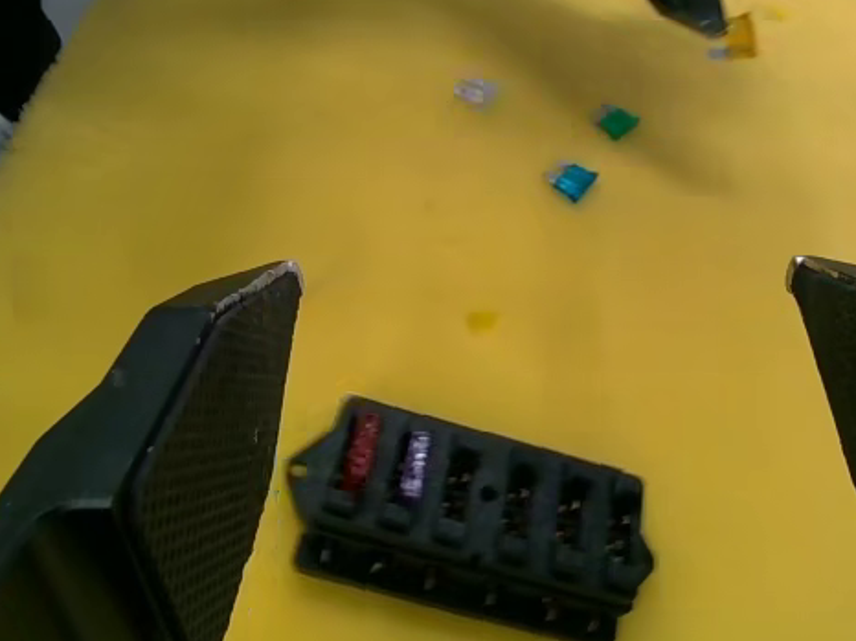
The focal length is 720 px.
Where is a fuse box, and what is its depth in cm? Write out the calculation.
Pixel: (474, 522)
Edges: (288, 473), (652, 568)
Apparent span = sqrt((652 - 288)^2 + (568 - 473)^2) = 376 px
Real span: about 10.2 cm
Depth = focal length * real span / apparent span = 720 * 10.2 / 376 = 19.5 cm
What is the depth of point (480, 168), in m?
0.294
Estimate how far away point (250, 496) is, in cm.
8.2
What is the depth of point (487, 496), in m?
0.193
